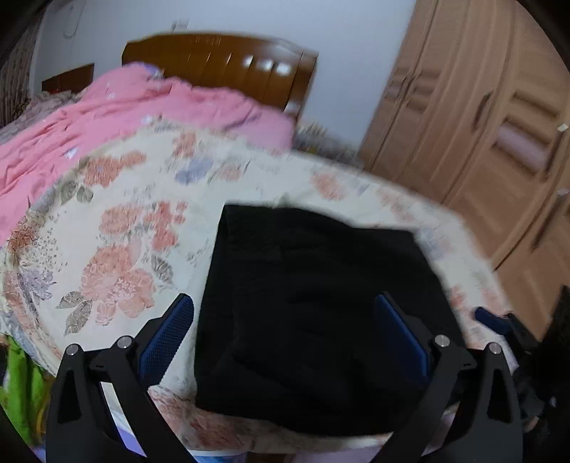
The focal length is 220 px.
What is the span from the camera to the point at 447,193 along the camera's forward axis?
29.05 inches

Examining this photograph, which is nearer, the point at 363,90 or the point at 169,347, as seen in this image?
the point at 169,347

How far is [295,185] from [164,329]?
386 millimetres

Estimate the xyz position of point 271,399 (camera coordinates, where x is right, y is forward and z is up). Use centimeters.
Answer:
(-0.8, 11.3, -10.6)

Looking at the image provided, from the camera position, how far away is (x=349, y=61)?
1.310m

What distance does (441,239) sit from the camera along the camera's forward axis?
0.454m

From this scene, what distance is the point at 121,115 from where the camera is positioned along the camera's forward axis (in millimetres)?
632

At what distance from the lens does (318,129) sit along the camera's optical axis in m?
1.698

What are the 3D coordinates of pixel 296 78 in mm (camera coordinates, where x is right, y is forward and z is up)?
(98, 1375, 1200)

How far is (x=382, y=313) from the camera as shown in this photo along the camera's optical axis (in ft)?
0.312

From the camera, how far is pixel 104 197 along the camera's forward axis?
26.7cm

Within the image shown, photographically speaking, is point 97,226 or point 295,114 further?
point 295,114

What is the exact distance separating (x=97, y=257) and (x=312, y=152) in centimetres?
150.1

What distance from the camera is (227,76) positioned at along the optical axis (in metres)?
1.323

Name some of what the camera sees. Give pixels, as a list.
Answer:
- folded black pants [314, 306]

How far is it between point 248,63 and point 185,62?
53.0 centimetres

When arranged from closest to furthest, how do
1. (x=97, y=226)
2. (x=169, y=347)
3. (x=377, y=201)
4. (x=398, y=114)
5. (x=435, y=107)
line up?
(x=169, y=347)
(x=97, y=226)
(x=377, y=201)
(x=435, y=107)
(x=398, y=114)

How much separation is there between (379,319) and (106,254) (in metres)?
0.288
